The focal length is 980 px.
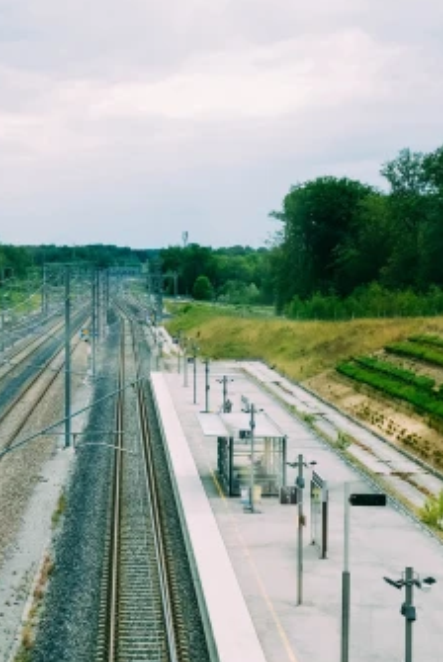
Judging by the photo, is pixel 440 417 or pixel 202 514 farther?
pixel 440 417

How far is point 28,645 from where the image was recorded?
19600 mm

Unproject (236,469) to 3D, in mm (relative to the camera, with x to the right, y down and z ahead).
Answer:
(440, 4539, 32293)

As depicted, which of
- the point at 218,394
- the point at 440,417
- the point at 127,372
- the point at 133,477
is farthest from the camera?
the point at 127,372

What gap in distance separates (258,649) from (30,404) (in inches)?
1387

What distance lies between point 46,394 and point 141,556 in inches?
1271

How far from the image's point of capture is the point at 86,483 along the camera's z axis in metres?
34.3

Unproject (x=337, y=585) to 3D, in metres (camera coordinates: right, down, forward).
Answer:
(2.75, 6.18, 24.22)

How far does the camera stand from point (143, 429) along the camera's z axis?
45.6 meters

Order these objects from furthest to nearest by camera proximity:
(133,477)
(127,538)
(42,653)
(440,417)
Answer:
1. (440,417)
2. (133,477)
3. (127,538)
4. (42,653)

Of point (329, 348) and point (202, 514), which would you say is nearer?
point (202, 514)

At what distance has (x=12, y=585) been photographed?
2301cm

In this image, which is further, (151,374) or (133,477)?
(151,374)

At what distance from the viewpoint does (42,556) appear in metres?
25.5

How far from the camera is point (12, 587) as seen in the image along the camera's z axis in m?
22.9

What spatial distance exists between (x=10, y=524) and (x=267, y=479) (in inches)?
345

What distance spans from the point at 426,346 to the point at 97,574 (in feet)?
147

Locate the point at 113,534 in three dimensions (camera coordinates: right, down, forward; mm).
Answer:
(-3066, 5773, 27634)

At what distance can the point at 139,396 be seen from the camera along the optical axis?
57.2 metres

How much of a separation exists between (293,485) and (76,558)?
950 centimetres

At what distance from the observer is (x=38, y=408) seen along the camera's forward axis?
51481 mm

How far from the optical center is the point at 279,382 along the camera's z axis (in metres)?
68.5

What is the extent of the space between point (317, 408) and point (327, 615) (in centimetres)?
3539
